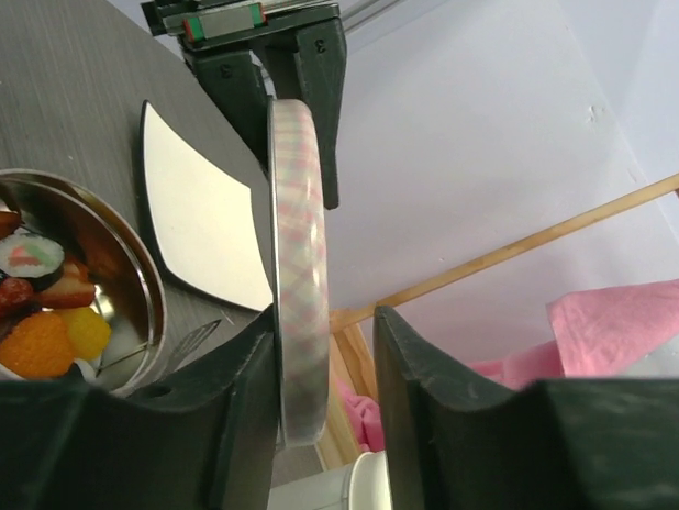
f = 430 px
Distance between the surface at (368, 128) and the surface at (18, 51) please
In centimetres, please. A rough figure will do.
Answer:
58 cm.
I'd like the distance from the camera to the surface at (582, 210). In centimetres, please. A rough figure will do.
Answer:
72 cm.
Find how much deeper the surface at (483, 22) is than the surface at (18, 51) in this image. In centimetres, please. A rough figure will do.
Answer:
42 cm.
Is the surface at (114, 375) nearer than 20 cm to the camera or not?
Answer:
No.
Between the surface at (147, 85) and the surface at (114, 375), what's the distance? In centimetres, please. A rough figure will do.
Answer:
41 cm.
Let me know the depth of the surface at (397, 242). In centimetres, please. A rough figure will do.
Answer:
80 cm.
With the surface at (147, 85) as zero, what's the depth of the surface at (368, 128)? In centimetres, please. A rough figure will do.
Answer:
29 cm.
